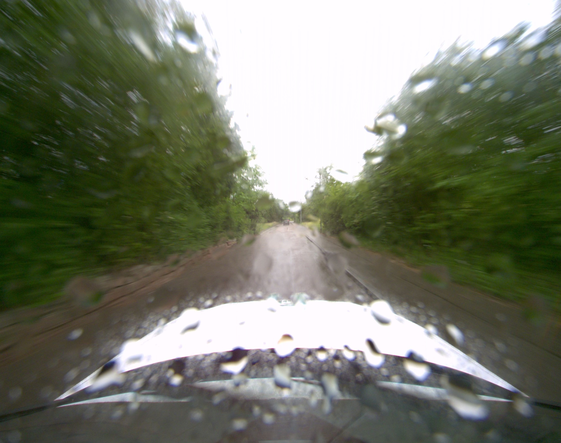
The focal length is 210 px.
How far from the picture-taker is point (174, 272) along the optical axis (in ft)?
19.7

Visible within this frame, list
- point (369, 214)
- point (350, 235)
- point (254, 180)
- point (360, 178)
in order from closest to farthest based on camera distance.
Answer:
point (369, 214) < point (360, 178) < point (350, 235) < point (254, 180)

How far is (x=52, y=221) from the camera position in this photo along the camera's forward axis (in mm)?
2784

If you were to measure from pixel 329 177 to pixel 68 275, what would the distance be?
18007mm

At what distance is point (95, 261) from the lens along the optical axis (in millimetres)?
3545

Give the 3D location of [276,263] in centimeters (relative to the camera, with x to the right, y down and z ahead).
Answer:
(-28, 154, 758)

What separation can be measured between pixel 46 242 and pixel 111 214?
977 mm

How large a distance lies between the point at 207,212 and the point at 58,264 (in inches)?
234

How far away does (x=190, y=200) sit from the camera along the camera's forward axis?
291 inches

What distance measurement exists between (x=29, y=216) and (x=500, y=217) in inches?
303

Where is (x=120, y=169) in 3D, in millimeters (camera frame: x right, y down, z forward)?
(-3420, -1047, 4385)

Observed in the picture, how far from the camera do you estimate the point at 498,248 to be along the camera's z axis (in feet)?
14.4

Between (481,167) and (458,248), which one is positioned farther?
(458,248)

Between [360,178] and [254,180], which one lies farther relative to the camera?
[254,180]

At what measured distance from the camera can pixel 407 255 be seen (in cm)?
641

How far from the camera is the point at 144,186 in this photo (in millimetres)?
5064

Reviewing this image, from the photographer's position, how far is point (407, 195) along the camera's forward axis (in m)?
6.18

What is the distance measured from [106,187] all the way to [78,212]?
0.50 metres

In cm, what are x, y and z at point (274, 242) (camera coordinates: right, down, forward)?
(-68, 149, 1436)

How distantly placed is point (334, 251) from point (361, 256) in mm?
1518

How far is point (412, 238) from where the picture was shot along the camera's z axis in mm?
6817

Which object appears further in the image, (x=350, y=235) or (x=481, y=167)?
(x=350, y=235)

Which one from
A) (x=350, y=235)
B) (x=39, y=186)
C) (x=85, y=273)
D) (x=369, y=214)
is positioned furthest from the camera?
(x=350, y=235)
